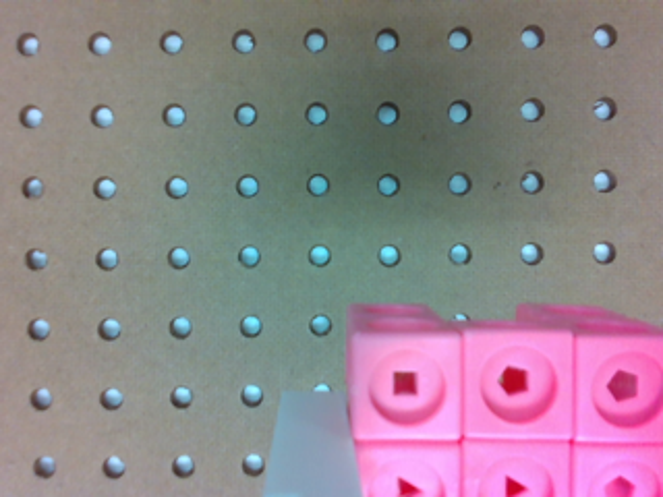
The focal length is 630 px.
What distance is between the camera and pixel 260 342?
230 mm

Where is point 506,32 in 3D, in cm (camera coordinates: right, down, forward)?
(6.0, -7.5, 22.3)

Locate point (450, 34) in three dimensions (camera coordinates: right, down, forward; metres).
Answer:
(0.041, -0.075, 0.224)

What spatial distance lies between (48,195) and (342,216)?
0.343ft

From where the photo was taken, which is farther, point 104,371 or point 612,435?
point 104,371

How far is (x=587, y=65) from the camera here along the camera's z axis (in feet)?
0.735

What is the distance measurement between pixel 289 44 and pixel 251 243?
71 millimetres

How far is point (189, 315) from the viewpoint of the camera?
22.9cm

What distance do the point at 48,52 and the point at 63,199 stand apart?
0.052m

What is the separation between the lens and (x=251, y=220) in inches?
8.94

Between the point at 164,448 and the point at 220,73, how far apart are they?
136mm

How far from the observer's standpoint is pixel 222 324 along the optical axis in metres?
0.229

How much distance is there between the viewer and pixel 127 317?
22.9 centimetres

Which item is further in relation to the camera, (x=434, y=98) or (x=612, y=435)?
(x=434, y=98)

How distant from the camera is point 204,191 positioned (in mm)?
227

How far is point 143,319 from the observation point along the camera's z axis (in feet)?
0.751

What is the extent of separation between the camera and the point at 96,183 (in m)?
0.227

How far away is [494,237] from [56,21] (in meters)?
0.171

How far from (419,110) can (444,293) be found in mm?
65

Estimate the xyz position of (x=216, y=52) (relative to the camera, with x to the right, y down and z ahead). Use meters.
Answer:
(-0.041, -0.068, 0.224)
